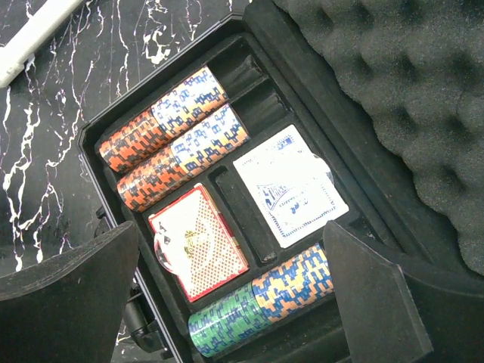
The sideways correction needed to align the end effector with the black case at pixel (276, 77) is 0.040 meters to the right.
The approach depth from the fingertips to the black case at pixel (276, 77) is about 0.175 meters.
